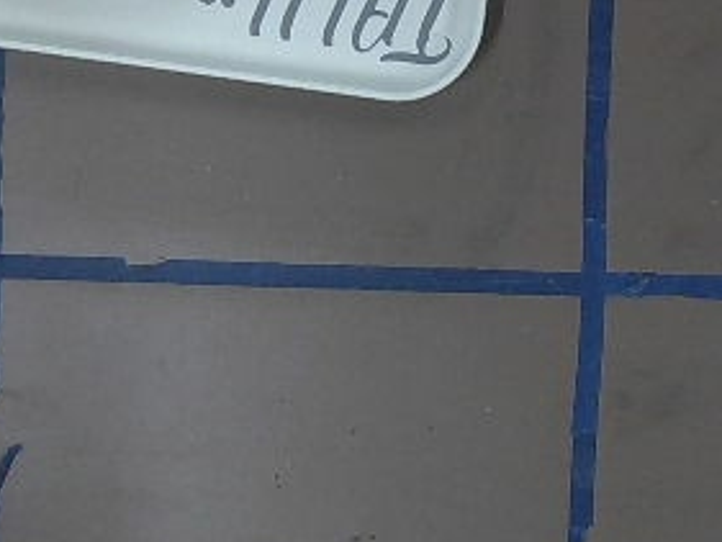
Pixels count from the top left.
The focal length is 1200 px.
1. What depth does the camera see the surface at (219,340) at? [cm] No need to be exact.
50 cm
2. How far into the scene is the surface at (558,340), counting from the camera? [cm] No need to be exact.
49 cm
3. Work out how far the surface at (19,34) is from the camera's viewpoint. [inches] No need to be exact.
19 in
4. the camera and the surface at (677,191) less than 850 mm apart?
yes
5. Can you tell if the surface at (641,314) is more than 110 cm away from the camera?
no
